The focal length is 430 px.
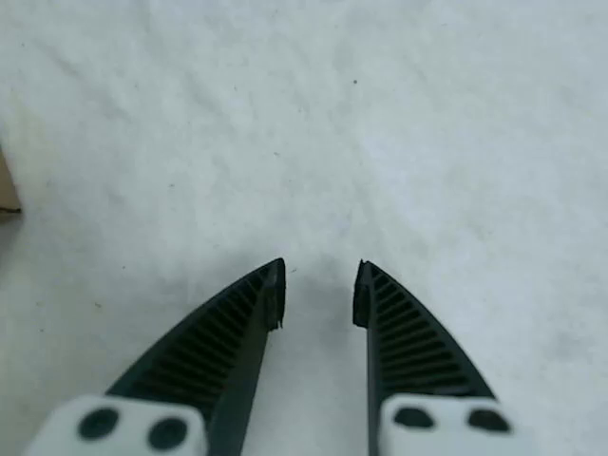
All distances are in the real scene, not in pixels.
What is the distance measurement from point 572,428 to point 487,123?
102 millimetres

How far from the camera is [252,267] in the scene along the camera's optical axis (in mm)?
145

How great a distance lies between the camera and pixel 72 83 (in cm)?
15.4

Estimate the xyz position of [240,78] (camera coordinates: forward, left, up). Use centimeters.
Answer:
(15.0, 2.0, 5.0)

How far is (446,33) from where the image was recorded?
0.485 ft

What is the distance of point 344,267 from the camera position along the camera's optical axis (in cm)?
14.4

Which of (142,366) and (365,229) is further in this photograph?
(365,229)

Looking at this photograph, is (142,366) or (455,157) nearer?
(142,366)

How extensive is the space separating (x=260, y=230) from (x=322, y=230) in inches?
0.83

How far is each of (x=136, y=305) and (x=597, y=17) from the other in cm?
18.5

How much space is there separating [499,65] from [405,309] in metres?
0.09

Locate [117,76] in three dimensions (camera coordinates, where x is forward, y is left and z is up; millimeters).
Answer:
(153, 64, 51)

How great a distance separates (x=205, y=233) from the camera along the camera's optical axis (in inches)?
5.80

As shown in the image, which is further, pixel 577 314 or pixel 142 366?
pixel 577 314

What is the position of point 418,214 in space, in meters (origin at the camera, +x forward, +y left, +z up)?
(0.144, -0.040, 0.003)

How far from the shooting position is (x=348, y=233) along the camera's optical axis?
5.69 inches

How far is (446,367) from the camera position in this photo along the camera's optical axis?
3.57 inches

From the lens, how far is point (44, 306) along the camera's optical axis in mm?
149

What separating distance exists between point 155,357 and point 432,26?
135 mm

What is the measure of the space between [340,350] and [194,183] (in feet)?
0.24

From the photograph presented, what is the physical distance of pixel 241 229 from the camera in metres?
0.15
